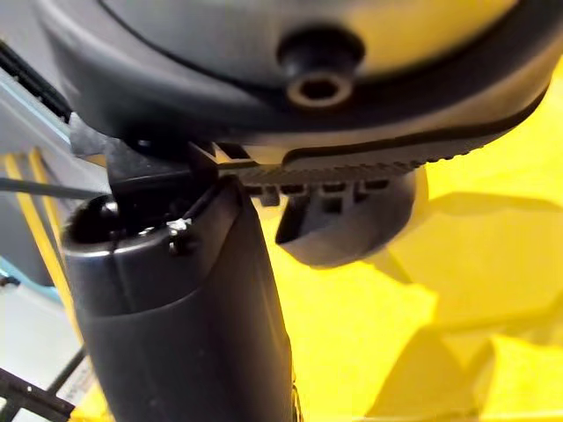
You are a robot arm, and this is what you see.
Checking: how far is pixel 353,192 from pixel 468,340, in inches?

I get 4.6 inches.

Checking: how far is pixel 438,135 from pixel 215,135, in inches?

I get 2.1 inches.

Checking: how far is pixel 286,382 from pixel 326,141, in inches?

I get 2.7 inches.

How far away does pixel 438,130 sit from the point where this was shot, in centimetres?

Approximately 6.1 centimetres.

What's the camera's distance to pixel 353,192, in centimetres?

I'd say 10.4 centimetres.

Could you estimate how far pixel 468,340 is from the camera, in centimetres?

It's about 14.7 centimetres away.

